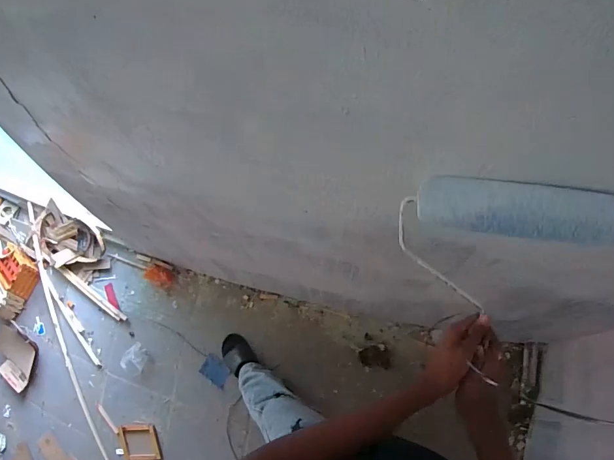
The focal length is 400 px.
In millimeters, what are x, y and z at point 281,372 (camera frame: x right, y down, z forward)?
(-103, 487, 1321)

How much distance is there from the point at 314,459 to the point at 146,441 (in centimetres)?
115.2

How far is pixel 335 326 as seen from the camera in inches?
56.47

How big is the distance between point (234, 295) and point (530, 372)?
1197mm

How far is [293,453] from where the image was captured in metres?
0.435

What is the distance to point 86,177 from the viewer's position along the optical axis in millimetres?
851

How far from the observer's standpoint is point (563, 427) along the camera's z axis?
1.040 m

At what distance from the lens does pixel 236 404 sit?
4.437 feet

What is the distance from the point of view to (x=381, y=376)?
134.2cm

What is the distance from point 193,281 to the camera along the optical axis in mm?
1515

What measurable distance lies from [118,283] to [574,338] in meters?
1.704

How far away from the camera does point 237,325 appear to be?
1.452 metres

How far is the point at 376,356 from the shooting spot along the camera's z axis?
1.377m

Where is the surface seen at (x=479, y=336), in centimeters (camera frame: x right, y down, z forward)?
(21.1, 13.8, 45.9)

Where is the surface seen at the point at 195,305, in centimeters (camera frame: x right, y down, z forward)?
(-43.4, 28.6, 148.0)
